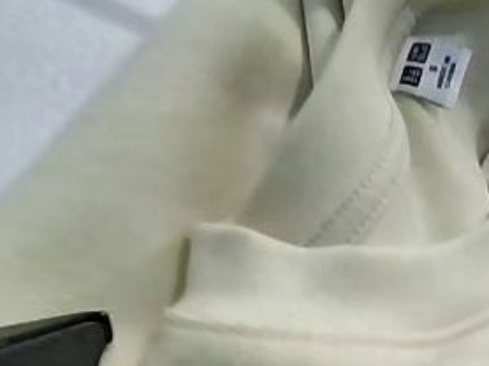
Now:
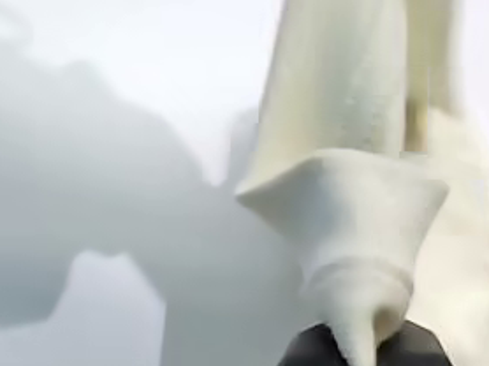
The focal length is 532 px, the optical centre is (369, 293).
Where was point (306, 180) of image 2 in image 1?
moved
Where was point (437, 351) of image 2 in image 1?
on the gripper
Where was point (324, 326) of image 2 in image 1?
on the gripper
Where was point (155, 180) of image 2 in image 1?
out of view
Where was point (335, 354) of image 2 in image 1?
on the gripper
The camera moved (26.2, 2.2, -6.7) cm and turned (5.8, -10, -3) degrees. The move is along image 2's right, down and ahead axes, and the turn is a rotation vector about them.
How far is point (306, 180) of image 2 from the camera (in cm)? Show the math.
Same point in image 1: it moved, so can't triangulate
Depth by eye ≈ 9.2 cm
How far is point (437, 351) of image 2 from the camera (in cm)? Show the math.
Same point in image 1: it moves with the camera, so can't triangulate
Depth by eye ≈ 7.7 cm
